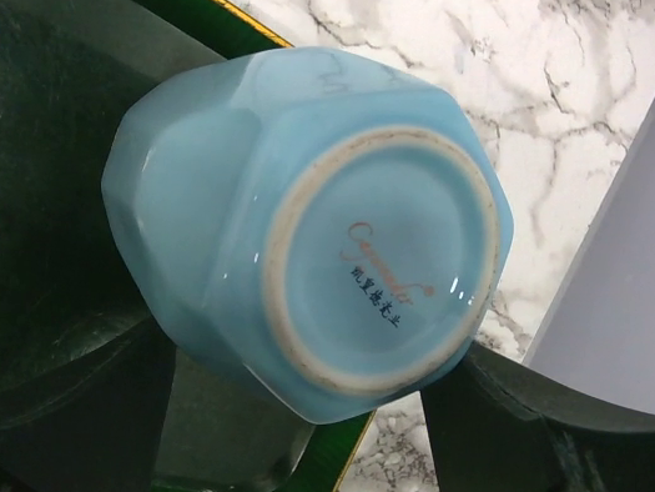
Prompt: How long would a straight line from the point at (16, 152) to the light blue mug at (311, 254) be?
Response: About 4.8 inches, straight-line.

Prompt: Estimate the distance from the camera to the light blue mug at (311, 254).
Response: Close to 3.2 inches.

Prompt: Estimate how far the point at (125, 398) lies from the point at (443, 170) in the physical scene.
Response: Somewhere around 3.2 inches.

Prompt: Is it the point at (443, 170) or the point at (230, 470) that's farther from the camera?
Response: The point at (230, 470) sits farther back.

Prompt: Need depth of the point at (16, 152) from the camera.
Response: Looks like 5.9 inches.

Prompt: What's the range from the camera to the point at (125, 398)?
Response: It's roughly 4.1 inches from the lens.

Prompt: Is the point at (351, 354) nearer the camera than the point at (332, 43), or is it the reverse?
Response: The point at (351, 354) is closer.

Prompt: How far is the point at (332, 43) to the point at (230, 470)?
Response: Best guess: 7.2 inches.

